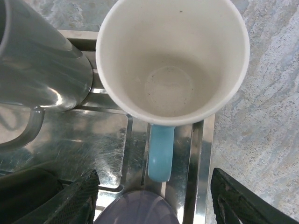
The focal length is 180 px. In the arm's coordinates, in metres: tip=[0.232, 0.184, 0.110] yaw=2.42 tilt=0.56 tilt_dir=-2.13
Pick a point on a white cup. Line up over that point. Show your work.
White cup: pixel (173, 60)
Spot straight below the gripper: (165, 154)
Gap right in the picture ≈ 0.010 m
Gap up in the picture ≈ 0.093 m
Picture right, in the arm's axes = (cos(yaw), sin(yaw)) = (cos(2.42), sin(2.42)) = (-0.751, 0.661)
Picture up, in the arm's axes = (-sin(yaw), cos(yaw)) = (-0.661, -0.751)
Move = gap right × picture right + gap up × picture up = 0.010 × (-0.751, 0.661) + 0.093 × (-0.661, -0.751) = (-0.069, -0.063) m
Target = tip + move = (0.232, 0.184) + (-0.069, -0.063) = (0.163, 0.121) m
Length of the move = √((-0.069)² + (-0.063)²) = 0.093 m
Already lined up (within 0.02 m)? 0.093 ≥ 0.02, so no
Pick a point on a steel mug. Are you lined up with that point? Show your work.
Steel mug: pixel (42, 60)
Spot straight below the gripper: (165, 154)
Gap right in the picture ≈ -0.080 m
Gap up in the picture ≈ 0.073 m
Picture right, in the arm's axes = (cos(yaw), sin(yaw)) = (cos(2.42), sin(2.42)) = (-0.751, 0.661)
Picture up, in the arm's axes = (-sin(yaw), cos(yaw)) = (-0.661, -0.751)
Move = gap right × picture right + gap up × picture up = -0.080 × (-0.751, 0.661) + 0.073 × (-0.661, -0.751) = (0.012, -0.108) m
Target = tip + move = (0.232, 0.184) + (0.012, -0.108) = (0.244, 0.076) m
Length of the move = √(0.012² + (-0.108)²) = 0.109 m
Lined up (within 0.02 m)? 0.109 ≥ 0.02, so no
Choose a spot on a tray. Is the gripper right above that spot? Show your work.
Tray: pixel (112, 135)
Spot straight below the gripper: (165, 154)
Gap right in the picture ≈ -0.058 m
Gap up in the picture ≈ 0.019 m
Picture right, in the arm's axes = (cos(yaw), sin(yaw)) = (cos(2.42), sin(2.42)) = (-0.751, 0.661)
Picture up, in the arm's axes = (-sin(yaw), cos(yaw)) = (-0.661, -0.751)
Move = gap right × picture right + gap up × picture up = -0.058 × (-0.751, 0.661) + 0.019 × (-0.661, -0.751) = (0.031, -0.053) m
Target = tip + move = (0.232, 0.184) + (0.031, -0.053) = (0.263, 0.131) m
Length of the move = √(0.031² + (-0.053)²) = 0.061 m
Lined up (within 0.02 m)? 0.061 ≥ 0.02, so no
